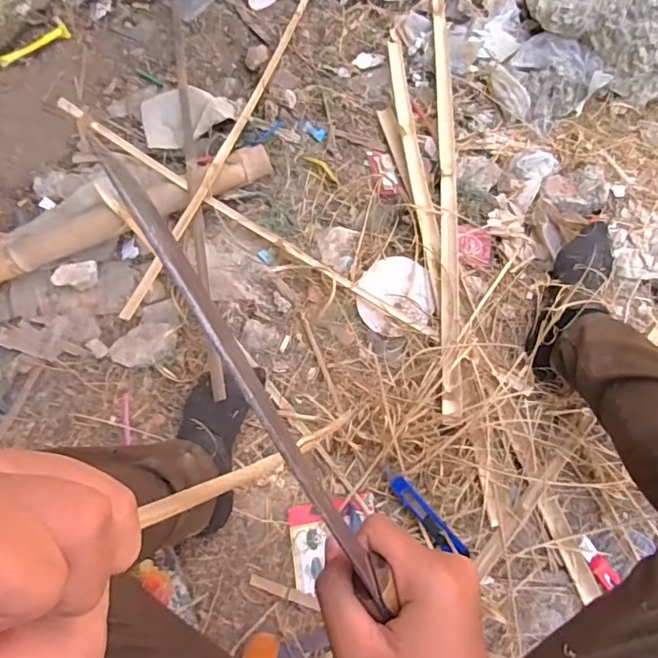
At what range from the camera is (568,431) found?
0.707m

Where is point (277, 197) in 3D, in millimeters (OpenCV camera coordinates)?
(-81, -215, 859)

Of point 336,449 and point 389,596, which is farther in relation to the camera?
point 336,449

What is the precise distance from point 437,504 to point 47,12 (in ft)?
3.723

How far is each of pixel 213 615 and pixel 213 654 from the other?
36.3 centimetres

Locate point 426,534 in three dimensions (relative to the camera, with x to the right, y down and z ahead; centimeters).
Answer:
(12.9, 26.8, 67.8)

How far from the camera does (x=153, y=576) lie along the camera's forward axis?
0.702 meters

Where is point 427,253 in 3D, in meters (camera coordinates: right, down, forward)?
(0.157, -0.119, 0.810)

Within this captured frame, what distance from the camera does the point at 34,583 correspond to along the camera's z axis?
13.8cm

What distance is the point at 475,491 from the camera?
0.704 m

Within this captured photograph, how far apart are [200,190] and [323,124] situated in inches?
9.89

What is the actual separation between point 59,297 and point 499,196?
0.718 metres

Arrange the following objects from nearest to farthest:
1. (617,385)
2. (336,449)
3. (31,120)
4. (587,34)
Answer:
(617,385), (336,449), (587,34), (31,120)

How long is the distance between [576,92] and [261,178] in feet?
1.833

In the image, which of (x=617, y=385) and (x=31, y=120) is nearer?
(x=617, y=385)

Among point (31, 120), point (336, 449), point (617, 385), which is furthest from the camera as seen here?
point (31, 120)

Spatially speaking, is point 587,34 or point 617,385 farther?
point 587,34

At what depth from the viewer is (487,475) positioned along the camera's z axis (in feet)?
2.261

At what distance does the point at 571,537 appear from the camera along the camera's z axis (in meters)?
0.668

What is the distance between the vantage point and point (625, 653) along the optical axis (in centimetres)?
36.3

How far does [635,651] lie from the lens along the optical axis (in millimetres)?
360

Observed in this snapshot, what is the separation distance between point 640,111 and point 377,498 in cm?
79.8

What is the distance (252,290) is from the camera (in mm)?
832
